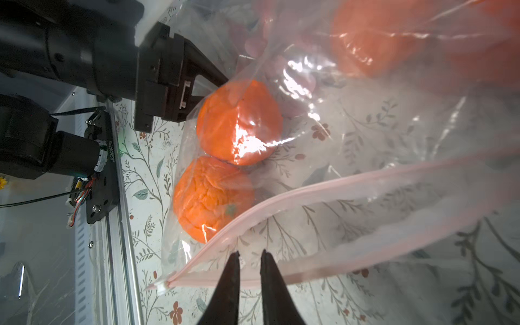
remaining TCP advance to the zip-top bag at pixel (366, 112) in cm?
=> 9.4
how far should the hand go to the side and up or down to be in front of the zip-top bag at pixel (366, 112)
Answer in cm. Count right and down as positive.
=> [9.6, -5.2]
